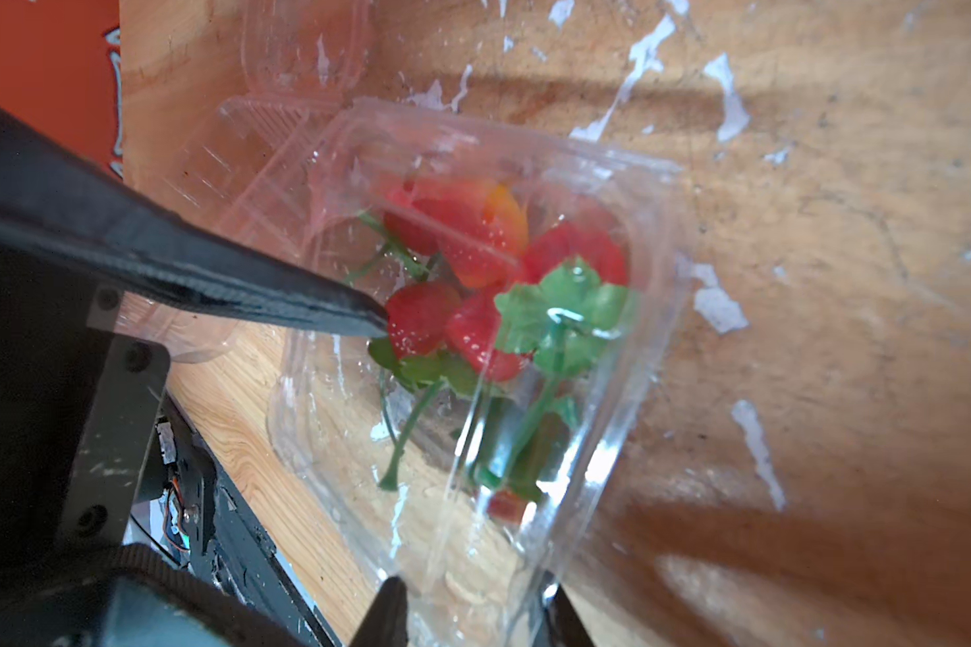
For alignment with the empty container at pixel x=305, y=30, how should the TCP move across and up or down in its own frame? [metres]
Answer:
Move 0.075 metres left and 0.118 metres up.
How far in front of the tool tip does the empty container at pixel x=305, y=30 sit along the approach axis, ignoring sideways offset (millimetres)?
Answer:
Roughly 166 millimetres ahead of the tips.
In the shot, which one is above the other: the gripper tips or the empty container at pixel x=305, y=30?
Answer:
In the shot, the empty container at pixel x=305, y=30 is above the gripper tips.
